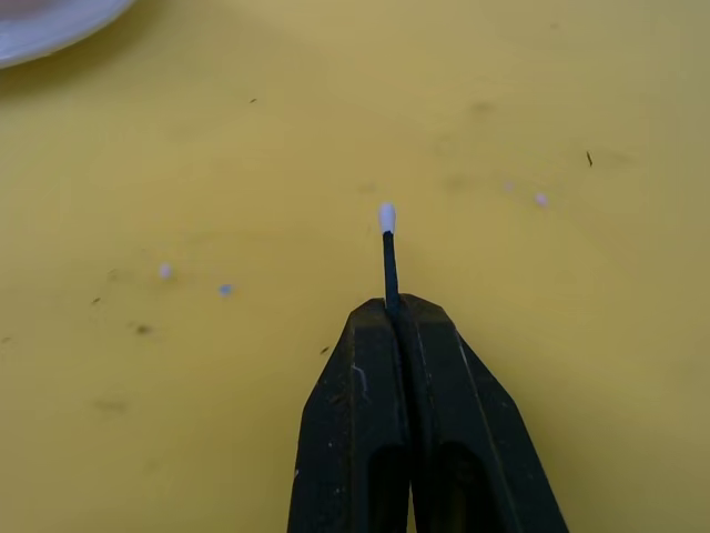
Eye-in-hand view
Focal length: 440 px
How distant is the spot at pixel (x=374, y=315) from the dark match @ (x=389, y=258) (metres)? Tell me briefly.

Between the dark match @ (x=389, y=258) and the spot at pixel (x=374, y=315), the distance is 0.031 m.

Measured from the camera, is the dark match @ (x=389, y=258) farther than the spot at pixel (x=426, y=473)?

Yes

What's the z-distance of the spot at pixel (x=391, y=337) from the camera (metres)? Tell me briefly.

The range from the camera to the spot at pixel (x=391, y=337) is 0.075 m.

